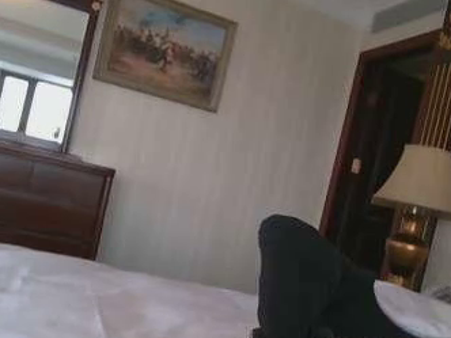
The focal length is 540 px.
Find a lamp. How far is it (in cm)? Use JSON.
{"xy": [420, 185], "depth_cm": 251.2}
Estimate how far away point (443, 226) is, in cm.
277.3
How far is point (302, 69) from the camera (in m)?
3.73
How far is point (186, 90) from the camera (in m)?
3.42
